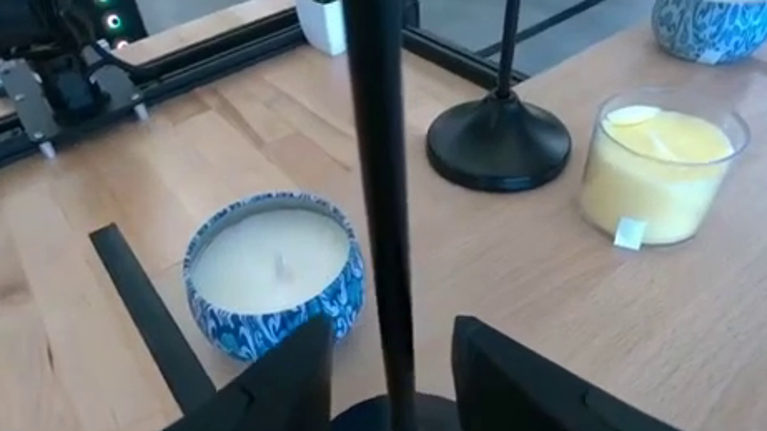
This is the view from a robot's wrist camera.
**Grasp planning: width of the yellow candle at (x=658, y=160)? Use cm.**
4.7 cm.

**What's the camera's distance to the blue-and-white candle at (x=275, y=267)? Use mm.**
182 mm.

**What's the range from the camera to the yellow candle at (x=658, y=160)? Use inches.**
7.4 in.

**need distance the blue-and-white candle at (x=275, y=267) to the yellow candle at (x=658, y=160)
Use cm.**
13.8 cm.

